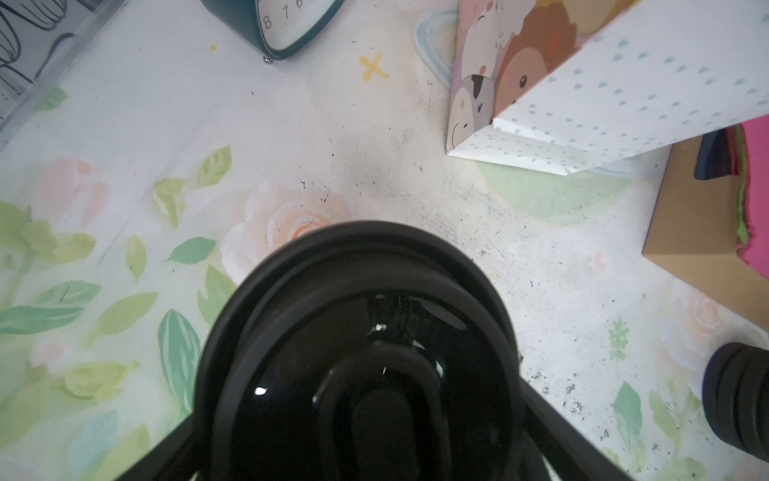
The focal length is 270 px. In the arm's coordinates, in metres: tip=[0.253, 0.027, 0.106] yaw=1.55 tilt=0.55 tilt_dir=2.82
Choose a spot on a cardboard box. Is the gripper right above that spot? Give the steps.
Cardboard box: pixel (690, 246)
Going straight down, the gripper lands at: (351, 316)
Offset right in the image ≈ 0.271 m
Offset up in the image ≈ 0.047 m
Image right, in the arm's axes = (cos(yaw), sin(yaw)) = (cos(1.55), sin(1.55)) = (0.021, 1.000)
Image up, in the arm's axes = (-sin(yaw), cos(yaw)) = (-1.000, 0.021)
Move = offset right × image right + offset up × image up = 0.271 × (0.021, 1.000) + 0.047 × (-1.000, 0.021) = (-0.041, 0.272) m
Target = tip + move = (0.253, 0.027) + (-0.041, 0.272) = (0.212, 0.299) m
Distance to move = √((-0.041)² + 0.272²) = 0.275 m
Lined up (within 0.02 m)? 0.275 ≥ 0.02, so no
